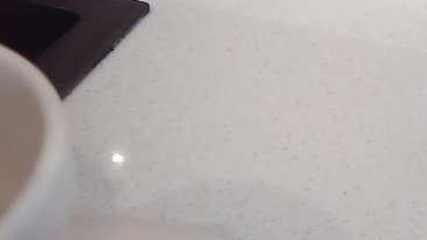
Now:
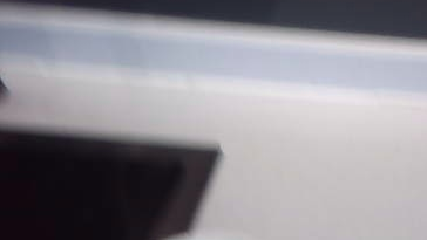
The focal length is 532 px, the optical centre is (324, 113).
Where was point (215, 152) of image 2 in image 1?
[136, 5]
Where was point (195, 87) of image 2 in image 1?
out of view
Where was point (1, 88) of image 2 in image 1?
out of view
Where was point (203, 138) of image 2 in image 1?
out of view
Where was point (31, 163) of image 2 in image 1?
out of view
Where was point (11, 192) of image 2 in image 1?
out of view
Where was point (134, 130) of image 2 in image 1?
out of view
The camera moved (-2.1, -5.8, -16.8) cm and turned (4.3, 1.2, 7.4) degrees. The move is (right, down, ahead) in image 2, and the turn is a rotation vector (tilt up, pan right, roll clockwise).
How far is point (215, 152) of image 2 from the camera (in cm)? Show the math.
Same point in image 1: (136, 5)
Lens distortion: small
With the camera's turn undone = (136, 5) rotated by (-4.3, -1.2, -7.4) degrees = (116, 71)
Shift in x = 116 - 215 = -99 px
Pixels from centre = 116 - 324 = -208 px
Depth = (focal length × move right - pixels from centre × move ahead) / shift = (532 × (-2.1) - (-208) × (-16.8)) / (-99) = (-1117.2 - 3494.4) / (-99) = -4611.6 / (-99) = 46.6 cm
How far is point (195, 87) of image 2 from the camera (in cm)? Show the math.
Same point in image 1: out of view, so can't triangulate
Estimated depth ≈ 55.1 cm
